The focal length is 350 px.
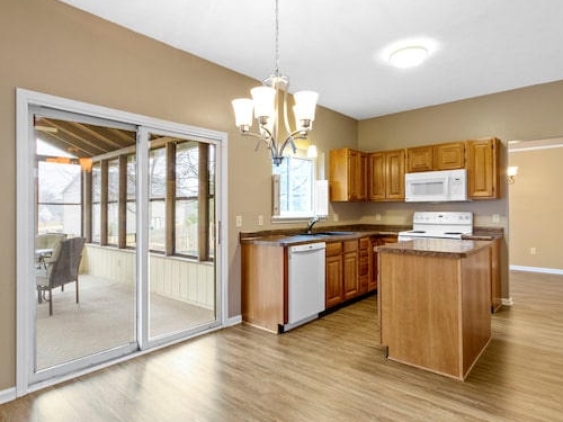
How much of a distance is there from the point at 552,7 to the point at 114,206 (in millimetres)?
3865

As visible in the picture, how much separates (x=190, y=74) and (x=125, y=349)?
2.60 meters

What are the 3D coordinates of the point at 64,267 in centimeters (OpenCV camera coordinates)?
(-173, 45, 276)

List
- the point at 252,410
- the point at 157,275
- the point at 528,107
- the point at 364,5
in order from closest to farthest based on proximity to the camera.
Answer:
the point at 252,410 → the point at 364,5 → the point at 157,275 → the point at 528,107

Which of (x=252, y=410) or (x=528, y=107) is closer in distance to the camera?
(x=252, y=410)

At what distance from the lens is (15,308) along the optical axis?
2.32 m

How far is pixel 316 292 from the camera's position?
4016mm

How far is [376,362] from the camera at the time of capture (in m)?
2.94

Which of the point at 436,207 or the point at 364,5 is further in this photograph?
the point at 436,207

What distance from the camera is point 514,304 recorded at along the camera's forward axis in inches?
186

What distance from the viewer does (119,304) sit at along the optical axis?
10.1ft

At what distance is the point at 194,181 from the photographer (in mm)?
3597

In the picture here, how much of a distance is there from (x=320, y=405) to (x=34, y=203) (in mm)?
2415

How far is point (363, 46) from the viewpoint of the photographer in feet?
11.0

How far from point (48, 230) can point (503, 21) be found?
157 inches

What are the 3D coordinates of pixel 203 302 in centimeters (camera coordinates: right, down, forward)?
(-83, 96, 371)

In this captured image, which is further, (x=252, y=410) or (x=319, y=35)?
(x=319, y=35)

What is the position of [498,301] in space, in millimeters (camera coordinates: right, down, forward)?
(2710, 1128, 4502)

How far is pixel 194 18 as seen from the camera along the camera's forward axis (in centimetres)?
281

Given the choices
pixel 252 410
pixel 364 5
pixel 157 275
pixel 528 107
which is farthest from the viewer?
pixel 528 107

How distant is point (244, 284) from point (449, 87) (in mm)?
3551

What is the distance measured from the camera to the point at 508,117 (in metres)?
4.71

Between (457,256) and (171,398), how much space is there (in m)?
2.25
